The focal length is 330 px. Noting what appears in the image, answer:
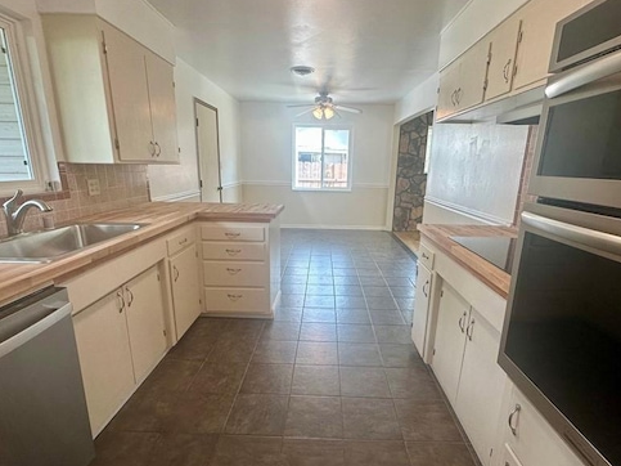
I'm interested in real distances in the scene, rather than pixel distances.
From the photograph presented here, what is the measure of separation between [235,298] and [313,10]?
233cm

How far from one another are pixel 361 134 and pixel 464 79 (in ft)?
14.6

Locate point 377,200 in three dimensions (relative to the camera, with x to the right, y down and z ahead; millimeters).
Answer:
(1381, -648, 6718)

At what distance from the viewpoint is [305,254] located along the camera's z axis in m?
4.99

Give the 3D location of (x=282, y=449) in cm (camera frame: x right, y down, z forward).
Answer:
(-14, 107, 157)

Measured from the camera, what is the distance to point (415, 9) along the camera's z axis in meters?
2.40

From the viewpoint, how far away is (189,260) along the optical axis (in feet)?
8.78

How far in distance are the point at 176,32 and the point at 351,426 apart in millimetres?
3364

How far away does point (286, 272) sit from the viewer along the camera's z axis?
13.8 feet

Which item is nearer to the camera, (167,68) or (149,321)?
(149,321)

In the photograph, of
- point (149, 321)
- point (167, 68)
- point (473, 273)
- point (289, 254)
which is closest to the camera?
point (473, 273)

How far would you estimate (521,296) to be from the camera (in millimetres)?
992

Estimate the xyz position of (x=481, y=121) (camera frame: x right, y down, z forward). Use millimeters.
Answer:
(1324, -849, 2541)

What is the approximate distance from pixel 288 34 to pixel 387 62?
129 cm

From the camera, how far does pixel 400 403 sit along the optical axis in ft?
6.17

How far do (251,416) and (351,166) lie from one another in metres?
5.51

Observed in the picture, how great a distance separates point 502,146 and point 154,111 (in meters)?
2.66

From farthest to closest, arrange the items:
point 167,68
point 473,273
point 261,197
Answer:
point 261,197 > point 167,68 > point 473,273

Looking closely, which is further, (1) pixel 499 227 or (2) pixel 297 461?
(1) pixel 499 227

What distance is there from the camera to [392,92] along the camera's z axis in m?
5.25

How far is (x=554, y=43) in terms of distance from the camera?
914 millimetres

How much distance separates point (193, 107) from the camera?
428cm
